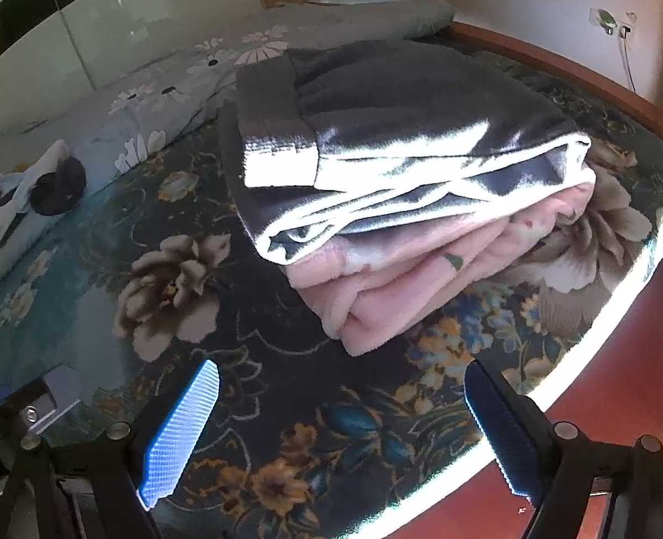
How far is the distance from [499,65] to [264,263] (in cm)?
58.0

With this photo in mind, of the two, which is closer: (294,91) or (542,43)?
(294,91)

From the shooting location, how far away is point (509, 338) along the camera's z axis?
9.50 inches

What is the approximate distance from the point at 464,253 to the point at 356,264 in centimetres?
8.1

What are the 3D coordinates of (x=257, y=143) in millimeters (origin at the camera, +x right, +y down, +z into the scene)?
(-38, -66, 167)

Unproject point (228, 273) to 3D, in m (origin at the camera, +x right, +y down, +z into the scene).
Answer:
(-0.104, 0.004, 0.337)

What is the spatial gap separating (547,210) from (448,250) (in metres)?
0.108

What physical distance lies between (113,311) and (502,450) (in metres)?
0.403

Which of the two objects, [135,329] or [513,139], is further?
[135,329]

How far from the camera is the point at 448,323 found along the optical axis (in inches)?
10.15

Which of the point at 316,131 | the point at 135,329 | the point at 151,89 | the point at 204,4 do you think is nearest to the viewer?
the point at 316,131

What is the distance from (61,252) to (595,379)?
2.451 feet

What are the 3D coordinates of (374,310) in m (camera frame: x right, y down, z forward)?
(0.029, 0.028, 0.235)

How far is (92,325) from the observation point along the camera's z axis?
336 mm

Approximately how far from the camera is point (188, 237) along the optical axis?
1.268ft

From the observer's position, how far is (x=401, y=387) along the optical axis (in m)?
0.239

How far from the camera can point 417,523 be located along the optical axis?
20.2 cm

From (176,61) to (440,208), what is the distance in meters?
1.133

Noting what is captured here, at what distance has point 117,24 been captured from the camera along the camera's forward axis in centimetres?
103.3

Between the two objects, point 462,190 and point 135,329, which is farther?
point 135,329

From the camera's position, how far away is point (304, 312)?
0.292 metres

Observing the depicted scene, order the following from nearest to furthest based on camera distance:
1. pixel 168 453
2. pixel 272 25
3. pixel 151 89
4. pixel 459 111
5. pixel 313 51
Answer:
pixel 168 453 < pixel 459 111 < pixel 313 51 < pixel 151 89 < pixel 272 25

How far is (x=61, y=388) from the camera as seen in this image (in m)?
0.289
